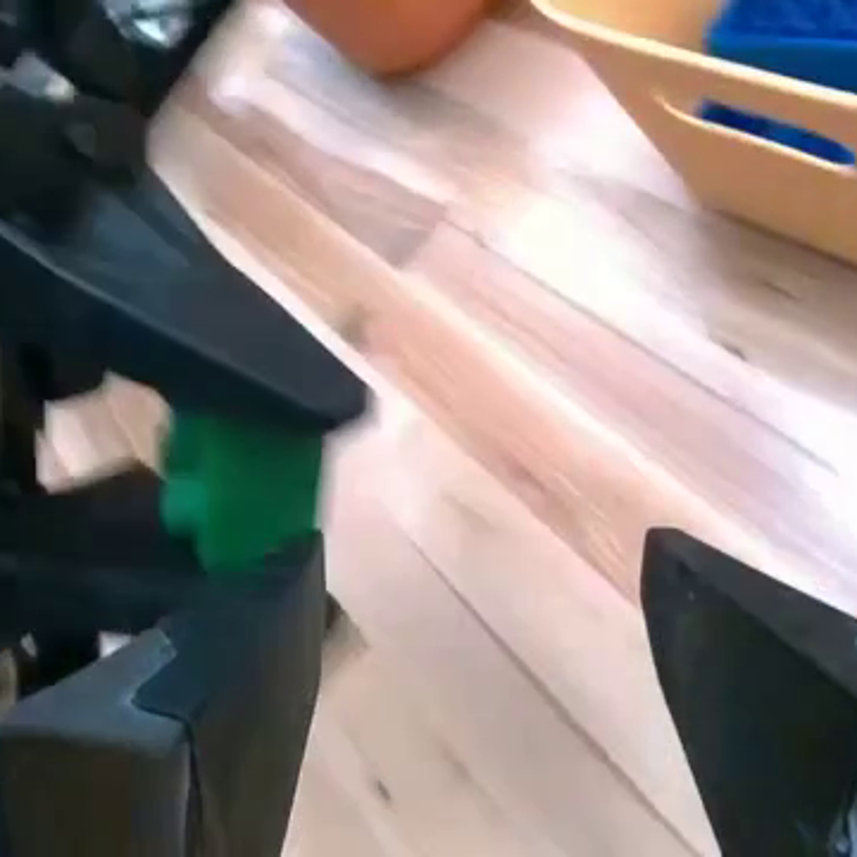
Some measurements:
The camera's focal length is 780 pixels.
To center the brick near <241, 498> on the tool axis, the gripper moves 3.6 cm left and 0.4 cm up.
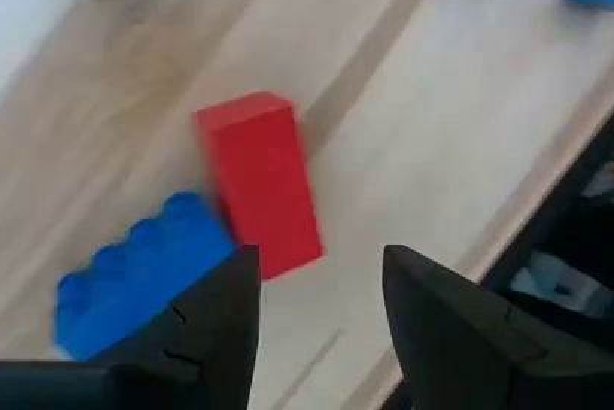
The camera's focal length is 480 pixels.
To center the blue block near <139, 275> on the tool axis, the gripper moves 5.3 cm left and 2.6 cm down.
